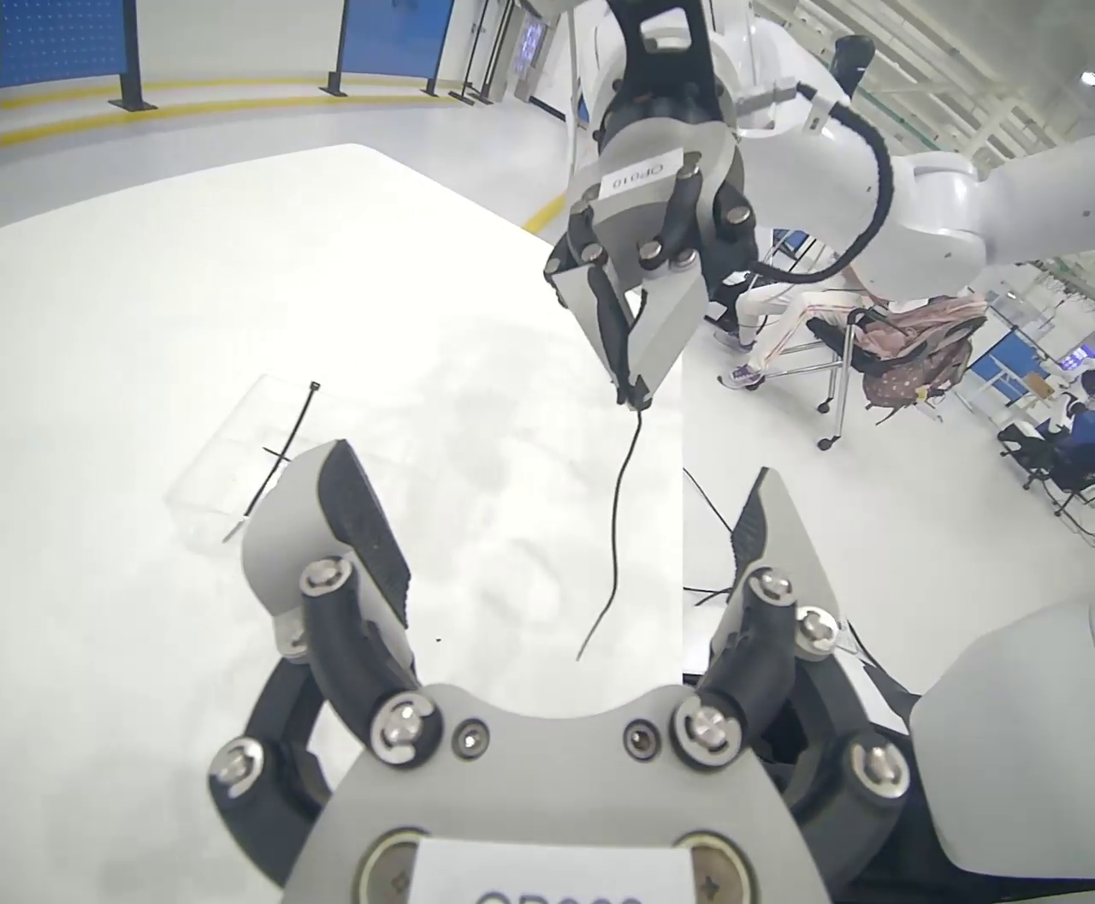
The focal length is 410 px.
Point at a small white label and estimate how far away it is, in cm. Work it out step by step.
Location: (659, 168)
Edge pixels: (600, 187), (683, 159)
Size in the image = √((683 − 600)² + (187 − 159)²) = 88 px
Real size ≈ 3.3 cm
Depth = focal length × real size ÷ size in the image = 410 × 3.3 ÷ 88 = 15.4 cm
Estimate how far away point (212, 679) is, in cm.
17.0
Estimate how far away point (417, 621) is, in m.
0.223
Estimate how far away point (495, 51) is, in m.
3.750
